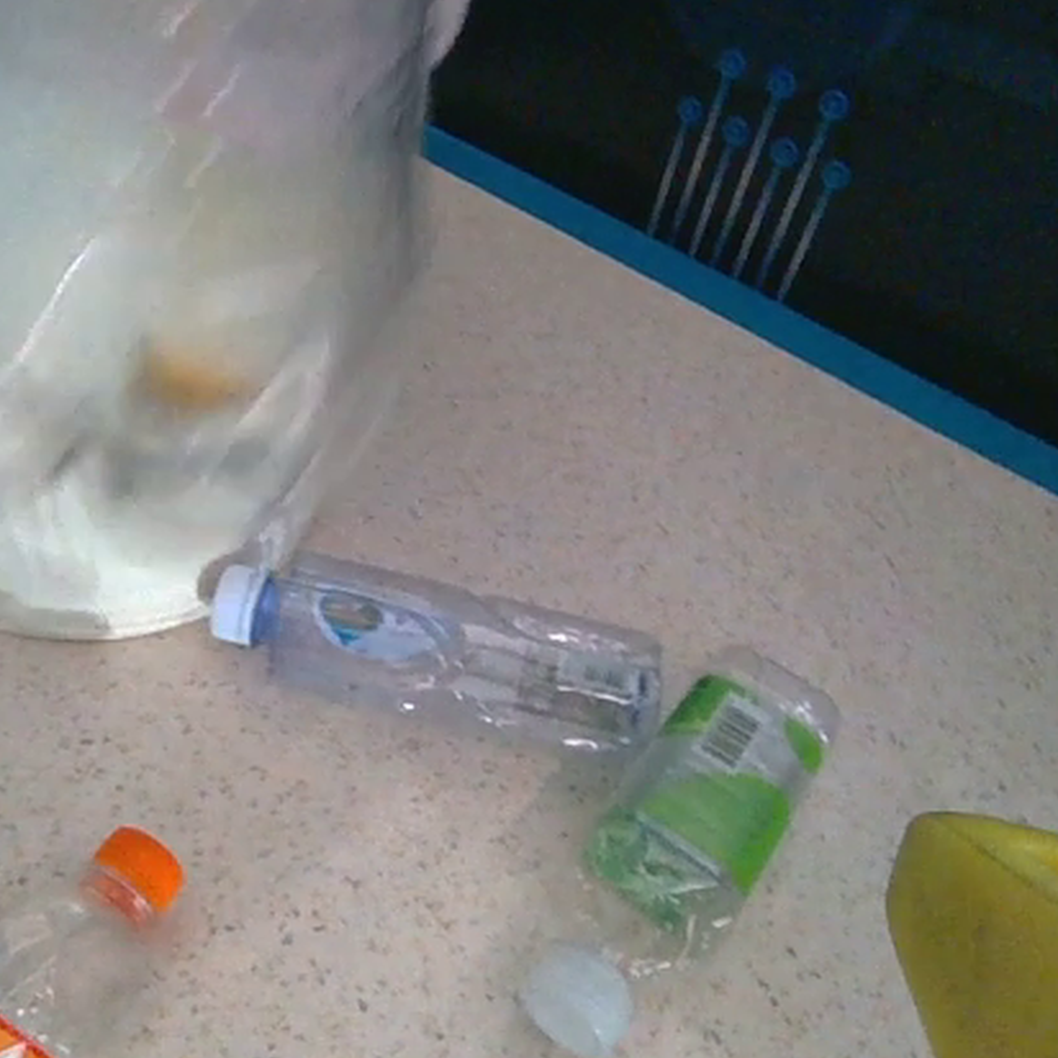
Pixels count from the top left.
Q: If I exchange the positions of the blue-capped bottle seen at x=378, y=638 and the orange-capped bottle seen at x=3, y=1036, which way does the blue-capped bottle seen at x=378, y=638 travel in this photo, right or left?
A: left
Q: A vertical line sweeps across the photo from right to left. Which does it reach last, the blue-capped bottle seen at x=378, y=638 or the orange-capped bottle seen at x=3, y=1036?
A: the orange-capped bottle
